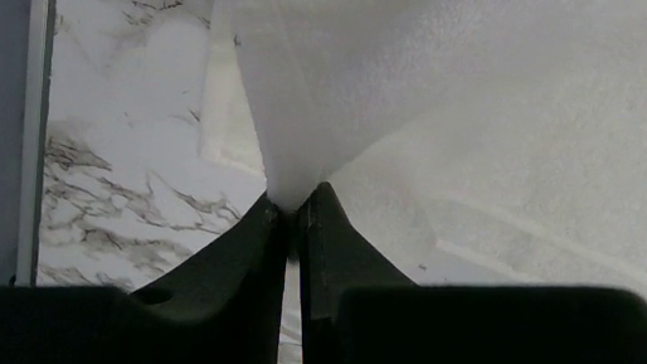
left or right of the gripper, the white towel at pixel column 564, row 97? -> Right.
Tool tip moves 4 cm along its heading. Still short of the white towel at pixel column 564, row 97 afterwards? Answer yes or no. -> Yes.
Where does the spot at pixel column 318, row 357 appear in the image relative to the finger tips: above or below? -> Below.
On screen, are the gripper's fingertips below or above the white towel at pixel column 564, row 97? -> Below.
